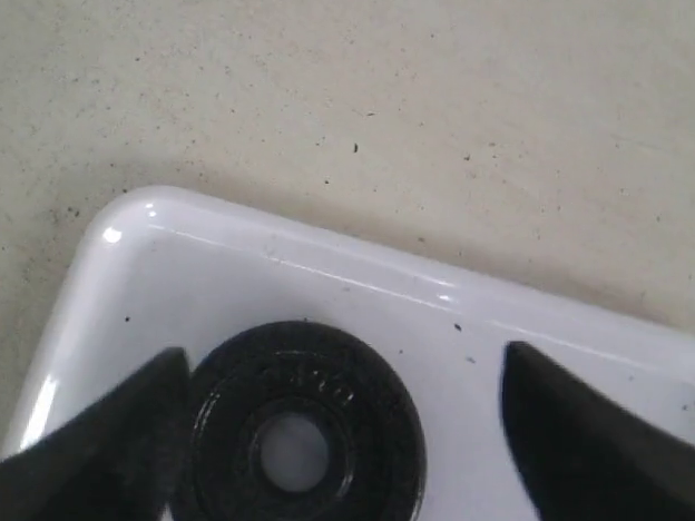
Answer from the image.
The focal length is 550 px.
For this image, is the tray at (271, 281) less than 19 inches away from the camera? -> Yes.
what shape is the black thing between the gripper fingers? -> It's a round ring with a hole in the middle.
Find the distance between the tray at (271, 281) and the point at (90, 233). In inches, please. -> I get 2.9 inches.
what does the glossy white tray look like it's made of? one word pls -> Plastic
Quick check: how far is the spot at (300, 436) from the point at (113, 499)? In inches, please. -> 5.1 inches or so.
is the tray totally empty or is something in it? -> It isn't empty, there's a black object with a hole in it.
